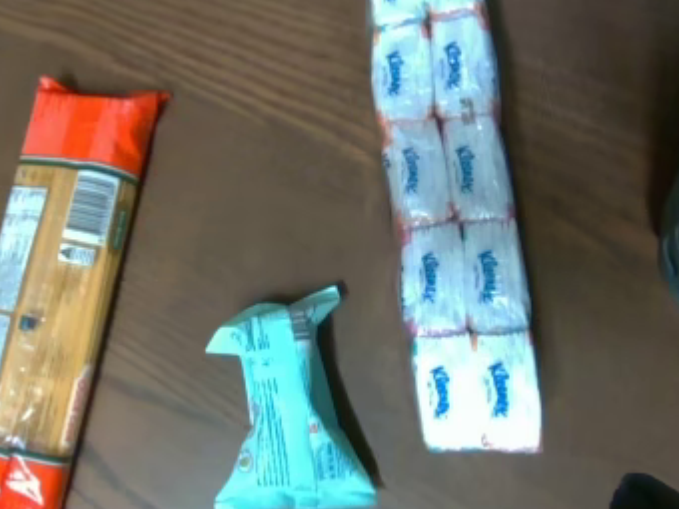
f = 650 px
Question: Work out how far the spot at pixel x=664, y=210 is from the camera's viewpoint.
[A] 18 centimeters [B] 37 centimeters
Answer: B

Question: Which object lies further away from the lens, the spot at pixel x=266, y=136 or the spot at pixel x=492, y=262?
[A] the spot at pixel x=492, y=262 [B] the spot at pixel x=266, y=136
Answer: B

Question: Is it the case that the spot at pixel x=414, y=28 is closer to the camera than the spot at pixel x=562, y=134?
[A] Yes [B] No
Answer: A

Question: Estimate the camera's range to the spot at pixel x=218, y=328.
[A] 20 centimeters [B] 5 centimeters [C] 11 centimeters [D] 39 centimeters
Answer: D

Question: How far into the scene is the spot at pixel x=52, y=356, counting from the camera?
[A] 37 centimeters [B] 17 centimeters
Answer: A

